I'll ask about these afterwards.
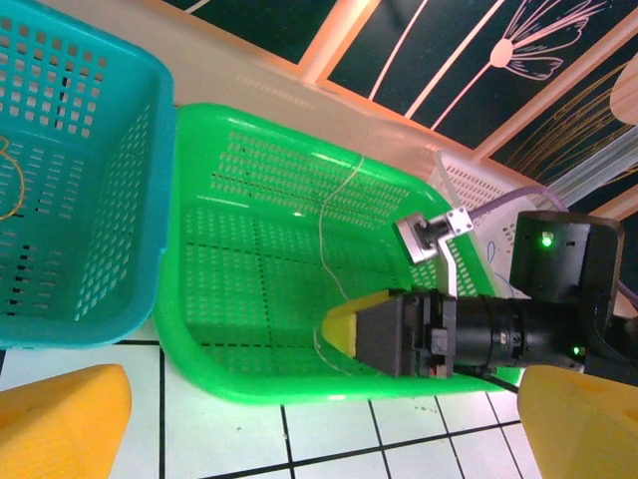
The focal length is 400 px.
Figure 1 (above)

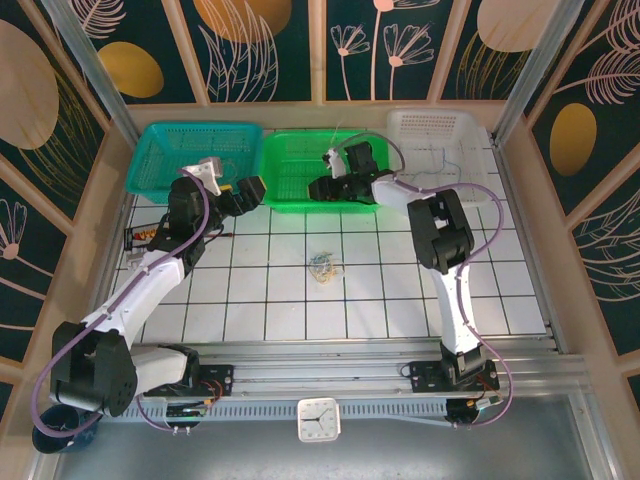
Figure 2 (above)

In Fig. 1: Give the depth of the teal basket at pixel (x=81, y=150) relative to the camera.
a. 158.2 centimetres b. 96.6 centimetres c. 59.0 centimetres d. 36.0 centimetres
d
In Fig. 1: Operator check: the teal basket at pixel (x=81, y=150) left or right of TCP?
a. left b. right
a
